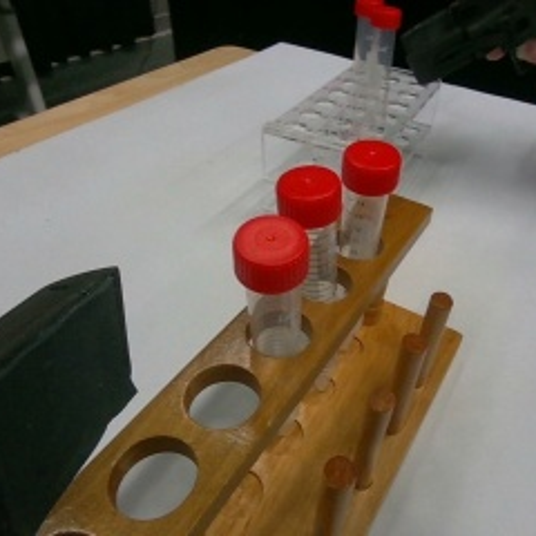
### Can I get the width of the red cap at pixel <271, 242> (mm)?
19 millimetres

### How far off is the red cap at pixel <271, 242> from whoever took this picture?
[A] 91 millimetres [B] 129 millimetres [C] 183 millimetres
B

